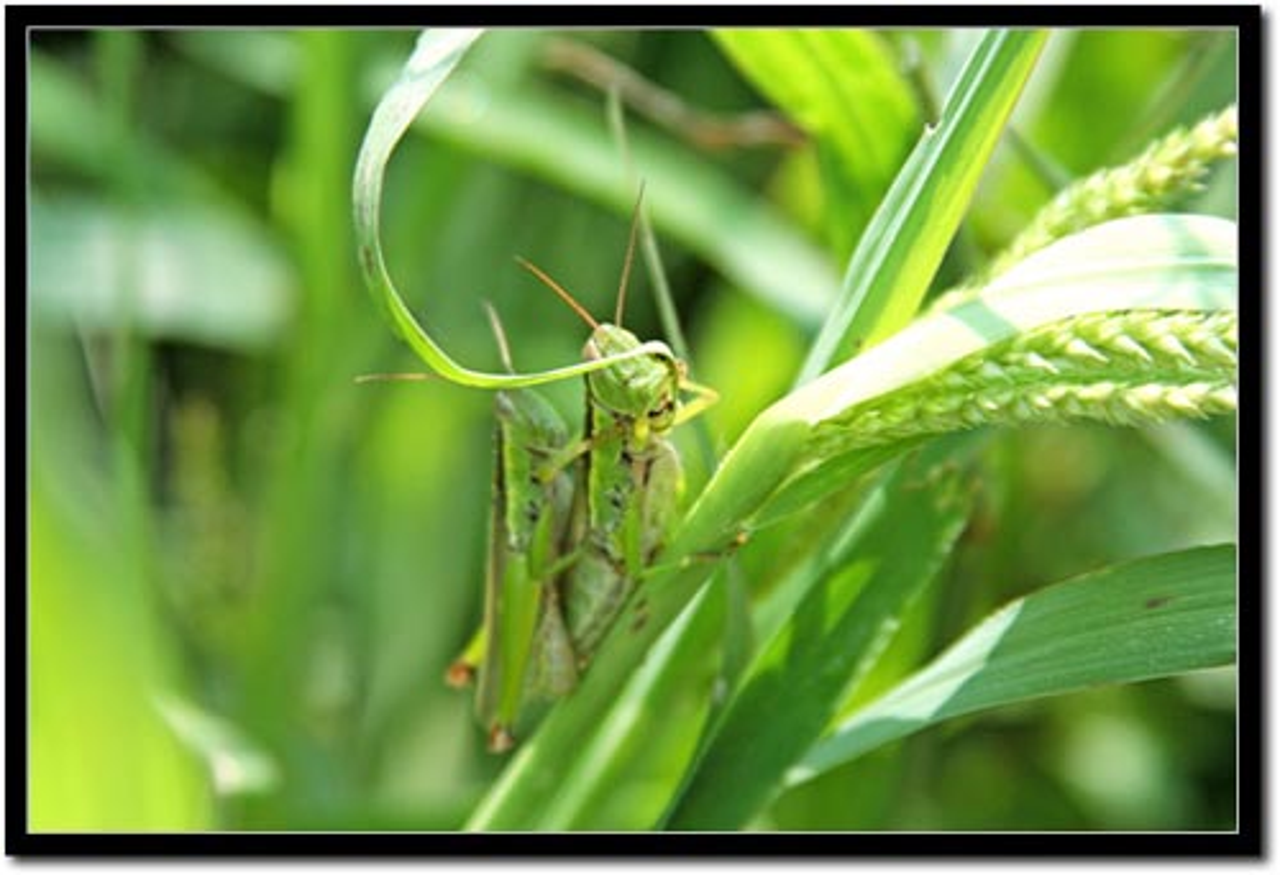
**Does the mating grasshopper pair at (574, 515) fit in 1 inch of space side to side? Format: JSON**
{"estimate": true}

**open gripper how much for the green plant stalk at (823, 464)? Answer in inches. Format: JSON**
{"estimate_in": 0.3}

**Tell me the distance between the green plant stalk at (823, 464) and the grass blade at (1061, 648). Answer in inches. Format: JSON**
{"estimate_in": 0.9}

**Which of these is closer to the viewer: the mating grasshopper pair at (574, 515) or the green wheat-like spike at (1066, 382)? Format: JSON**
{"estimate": "green wheat-like spike"}

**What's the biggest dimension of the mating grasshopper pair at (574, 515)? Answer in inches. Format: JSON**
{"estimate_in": 1.8}

